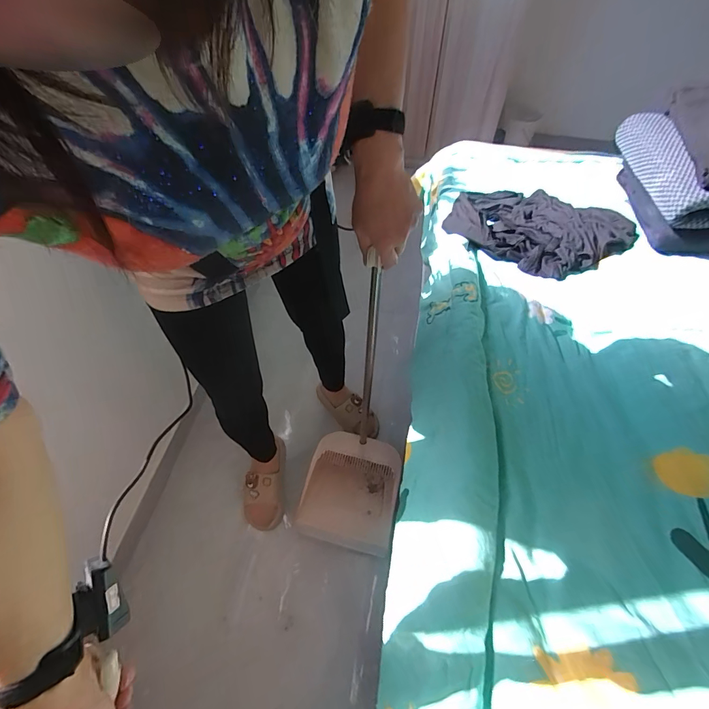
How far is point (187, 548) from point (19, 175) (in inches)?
50.60

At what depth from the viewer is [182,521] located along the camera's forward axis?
46.98 inches

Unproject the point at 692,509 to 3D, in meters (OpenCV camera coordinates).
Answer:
(0.495, 0.227, 0.535)

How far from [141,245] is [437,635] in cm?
52.7

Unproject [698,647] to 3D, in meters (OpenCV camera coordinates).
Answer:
(0.403, 0.343, 0.427)

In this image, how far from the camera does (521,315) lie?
77.1 cm

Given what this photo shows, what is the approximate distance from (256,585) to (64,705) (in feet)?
3.316

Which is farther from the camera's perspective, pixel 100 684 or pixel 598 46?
pixel 598 46

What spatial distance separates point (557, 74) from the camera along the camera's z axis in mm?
1334

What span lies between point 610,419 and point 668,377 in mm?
137

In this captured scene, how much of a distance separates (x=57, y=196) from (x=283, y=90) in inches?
5.63

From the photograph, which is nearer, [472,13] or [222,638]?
[222,638]

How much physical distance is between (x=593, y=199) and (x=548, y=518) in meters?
0.985

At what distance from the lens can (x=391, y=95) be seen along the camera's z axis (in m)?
0.410

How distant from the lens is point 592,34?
1.237m

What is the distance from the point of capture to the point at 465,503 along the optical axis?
51.7 centimetres

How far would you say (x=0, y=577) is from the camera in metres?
0.248

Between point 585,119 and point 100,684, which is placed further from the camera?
point 585,119

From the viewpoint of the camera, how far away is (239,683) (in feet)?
3.420

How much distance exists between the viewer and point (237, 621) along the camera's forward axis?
1140 millimetres

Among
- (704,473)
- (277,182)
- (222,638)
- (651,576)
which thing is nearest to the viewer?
(277,182)

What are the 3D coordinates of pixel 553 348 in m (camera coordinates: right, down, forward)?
(0.395, -0.012, 0.725)

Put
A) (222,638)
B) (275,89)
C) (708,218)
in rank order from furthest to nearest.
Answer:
(222,638) > (708,218) > (275,89)
